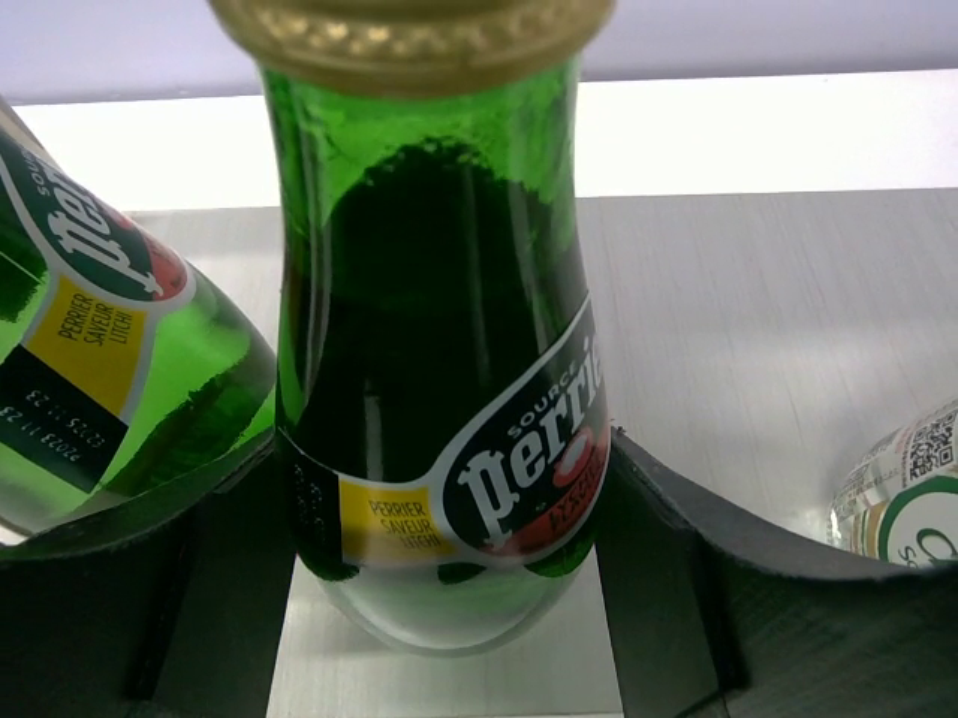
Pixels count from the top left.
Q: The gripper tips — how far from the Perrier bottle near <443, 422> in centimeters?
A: approx. 8 cm
